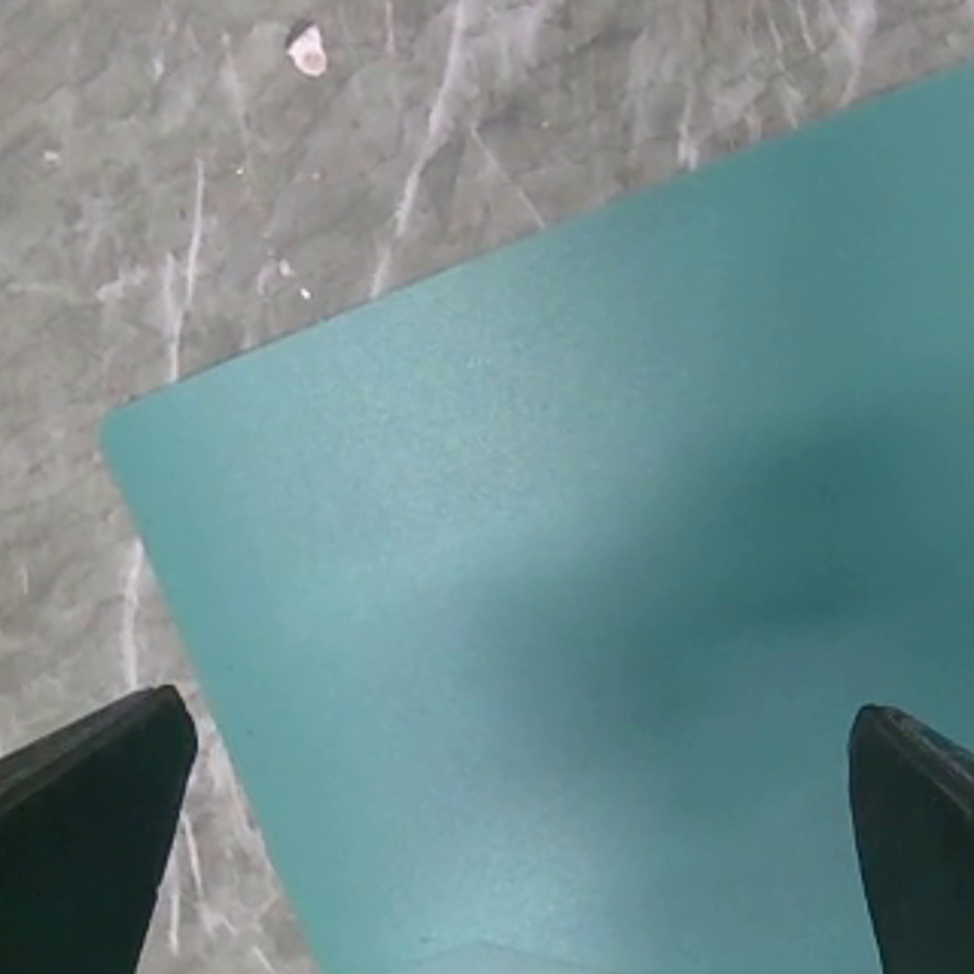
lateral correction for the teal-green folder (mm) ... 91 to the right
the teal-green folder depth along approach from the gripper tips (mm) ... 118
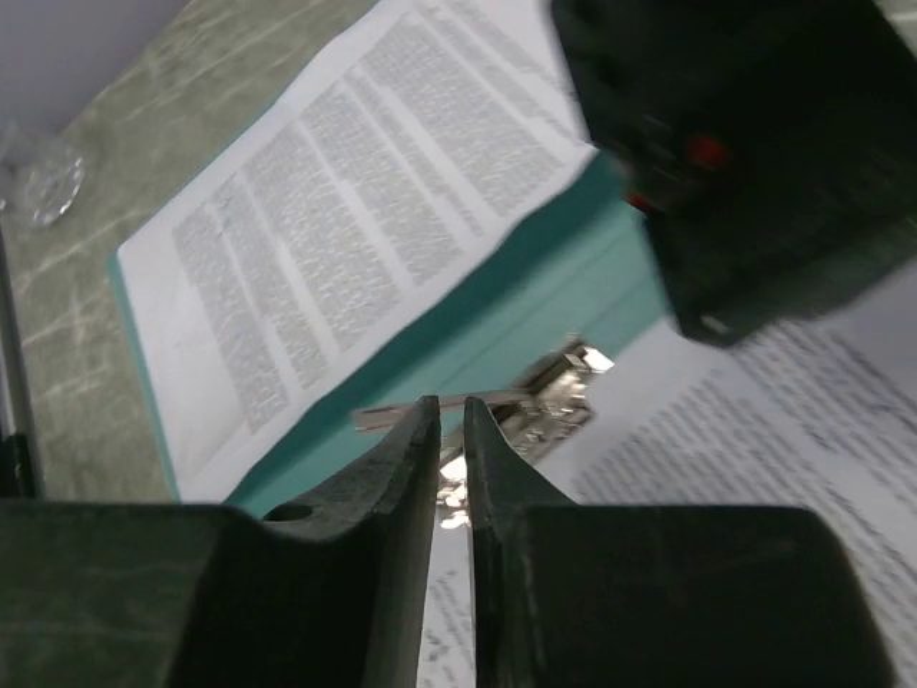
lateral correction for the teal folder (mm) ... 46 to the right
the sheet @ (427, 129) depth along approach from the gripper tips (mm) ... 184
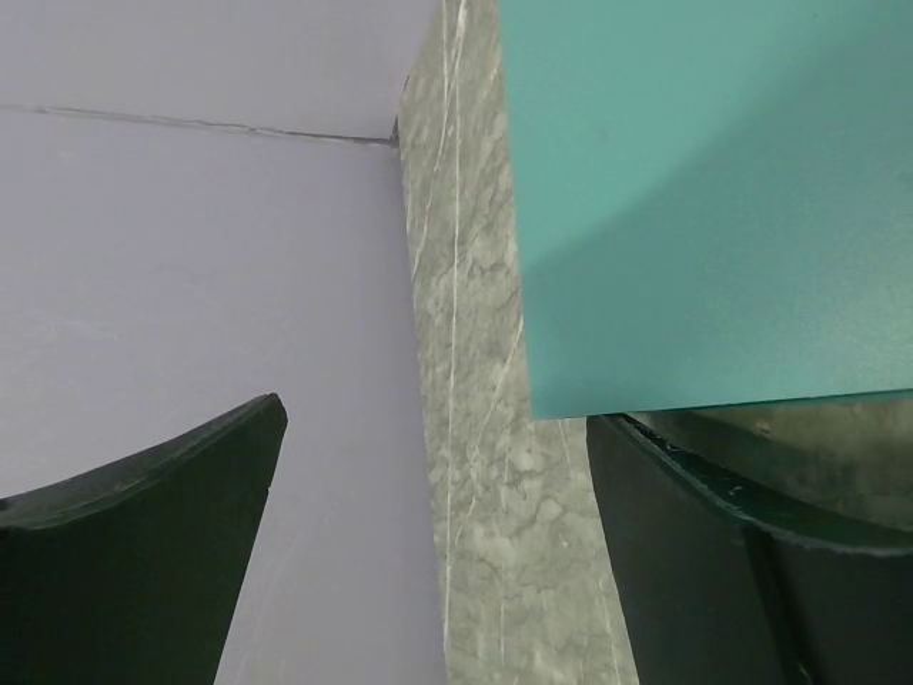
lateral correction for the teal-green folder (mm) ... 59 to the right
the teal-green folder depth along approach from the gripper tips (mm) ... 25
